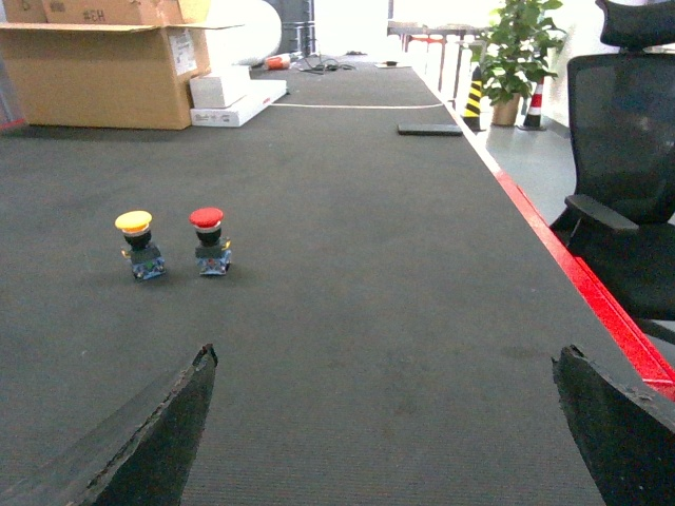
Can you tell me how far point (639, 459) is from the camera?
7.7 centimetres

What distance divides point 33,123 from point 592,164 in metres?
1.68

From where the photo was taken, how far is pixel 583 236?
49.48 inches

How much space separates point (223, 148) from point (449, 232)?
61.9 cm

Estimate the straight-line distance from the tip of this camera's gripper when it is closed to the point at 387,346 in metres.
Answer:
0.33

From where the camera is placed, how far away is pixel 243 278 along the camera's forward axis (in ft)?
1.71

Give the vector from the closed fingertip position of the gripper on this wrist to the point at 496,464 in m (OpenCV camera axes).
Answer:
(0.103, 0.128, 0.213)

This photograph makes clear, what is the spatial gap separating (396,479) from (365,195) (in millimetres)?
544

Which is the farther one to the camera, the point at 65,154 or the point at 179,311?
the point at 65,154

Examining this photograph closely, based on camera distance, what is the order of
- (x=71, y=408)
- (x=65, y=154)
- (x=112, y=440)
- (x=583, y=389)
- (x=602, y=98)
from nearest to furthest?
(x=112, y=440), (x=583, y=389), (x=71, y=408), (x=65, y=154), (x=602, y=98)

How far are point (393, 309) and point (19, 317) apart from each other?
40.4 centimetres

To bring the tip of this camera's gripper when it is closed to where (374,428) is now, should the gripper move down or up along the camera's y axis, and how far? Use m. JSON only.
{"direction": "down", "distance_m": 0.110}

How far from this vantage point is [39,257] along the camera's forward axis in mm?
562

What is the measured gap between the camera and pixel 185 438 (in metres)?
0.09

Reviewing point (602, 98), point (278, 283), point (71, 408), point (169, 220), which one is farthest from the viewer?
point (602, 98)

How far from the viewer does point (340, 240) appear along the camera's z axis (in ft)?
2.03

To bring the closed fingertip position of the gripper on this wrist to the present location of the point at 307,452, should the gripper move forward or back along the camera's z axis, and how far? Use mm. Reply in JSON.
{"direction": "forward", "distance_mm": 219}

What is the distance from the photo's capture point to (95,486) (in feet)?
0.20

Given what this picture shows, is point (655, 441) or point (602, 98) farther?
point (602, 98)

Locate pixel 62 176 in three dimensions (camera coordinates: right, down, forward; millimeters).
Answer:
(-562, -171, 840)

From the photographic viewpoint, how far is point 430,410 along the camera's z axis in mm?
354

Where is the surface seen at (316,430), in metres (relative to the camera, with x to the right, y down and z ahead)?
(-0.022, 0.134, 0.336)

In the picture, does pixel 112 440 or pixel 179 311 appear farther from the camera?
pixel 179 311

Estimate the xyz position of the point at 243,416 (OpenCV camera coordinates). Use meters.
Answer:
(-0.084, 0.127, 0.346)

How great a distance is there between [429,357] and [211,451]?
0.684 feet

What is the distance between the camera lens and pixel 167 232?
62.5 centimetres

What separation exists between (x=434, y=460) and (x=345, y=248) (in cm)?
33.6
